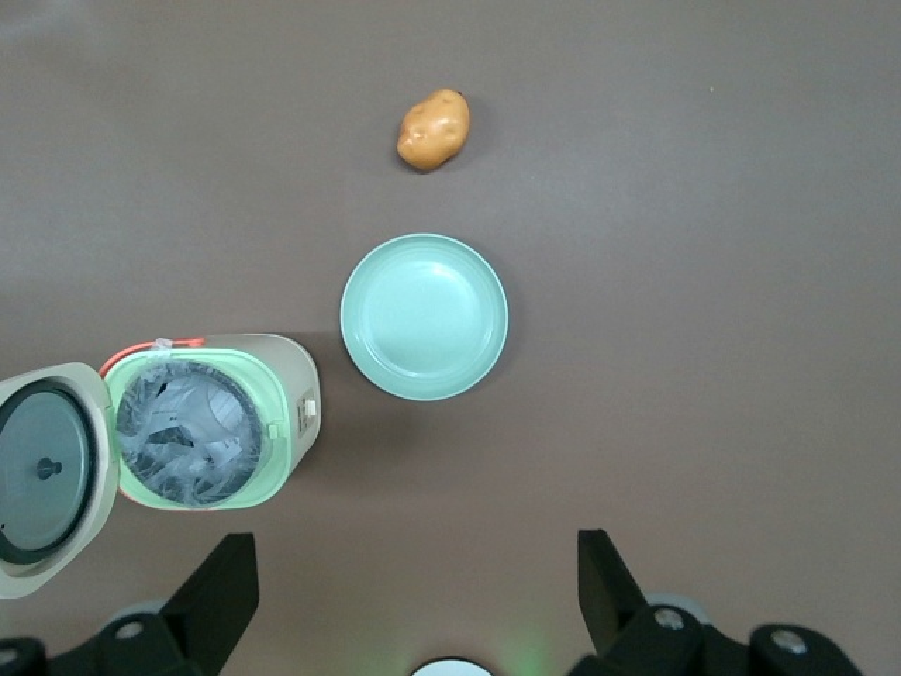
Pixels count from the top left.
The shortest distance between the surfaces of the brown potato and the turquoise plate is 2.8 inches.
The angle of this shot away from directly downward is 9°.
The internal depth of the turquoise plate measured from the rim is 0.6 inches.
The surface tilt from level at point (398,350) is 1°.
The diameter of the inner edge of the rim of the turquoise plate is 7.2 inches.
